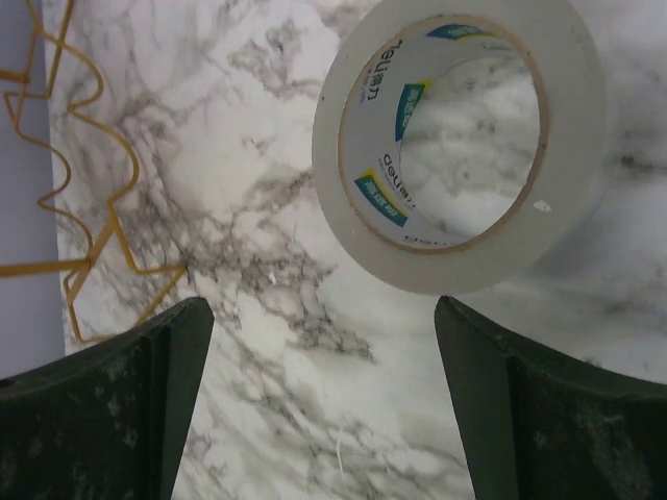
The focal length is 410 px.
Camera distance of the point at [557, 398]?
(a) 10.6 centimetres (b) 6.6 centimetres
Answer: b
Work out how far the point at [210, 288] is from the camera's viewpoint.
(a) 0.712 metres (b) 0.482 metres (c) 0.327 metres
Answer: c
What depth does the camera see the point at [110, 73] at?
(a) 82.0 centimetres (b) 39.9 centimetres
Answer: b
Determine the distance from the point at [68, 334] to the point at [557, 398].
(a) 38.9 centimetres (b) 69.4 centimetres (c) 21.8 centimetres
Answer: b
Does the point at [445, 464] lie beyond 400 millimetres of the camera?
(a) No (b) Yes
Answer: a
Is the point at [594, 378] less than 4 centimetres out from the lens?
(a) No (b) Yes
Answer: a
